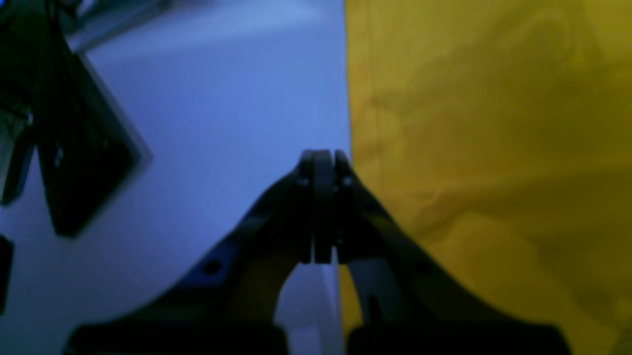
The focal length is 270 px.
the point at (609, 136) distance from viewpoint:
15 centimeters.
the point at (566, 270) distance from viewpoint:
14 centimeters.
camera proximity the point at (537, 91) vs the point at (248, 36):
The point at (537, 91).
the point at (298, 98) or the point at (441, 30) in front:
The point at (441, 30).
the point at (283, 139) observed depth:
24 centimeters.
